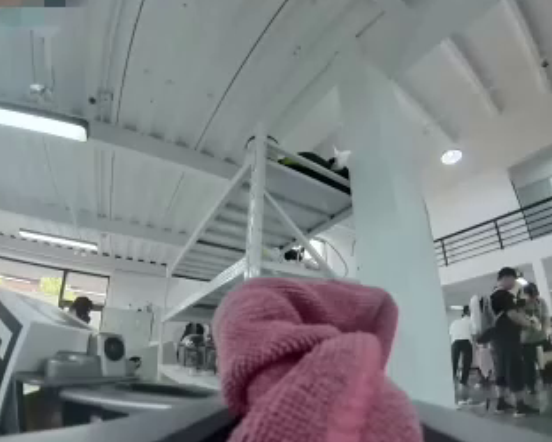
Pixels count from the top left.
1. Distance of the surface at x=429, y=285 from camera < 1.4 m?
Yes.
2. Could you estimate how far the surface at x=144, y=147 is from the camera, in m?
2.2 m.
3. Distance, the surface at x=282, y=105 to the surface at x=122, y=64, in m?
1.2 m.
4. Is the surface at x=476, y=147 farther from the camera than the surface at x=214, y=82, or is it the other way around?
The surface at x=476, y=147.
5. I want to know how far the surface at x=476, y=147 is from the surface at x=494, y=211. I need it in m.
1.8 m.
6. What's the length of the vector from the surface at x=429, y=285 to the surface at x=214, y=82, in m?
1.9 m.
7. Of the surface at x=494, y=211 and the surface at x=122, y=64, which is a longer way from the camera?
The surface at x=494, y=211.
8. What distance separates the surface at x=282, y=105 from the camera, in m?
2.0 m.
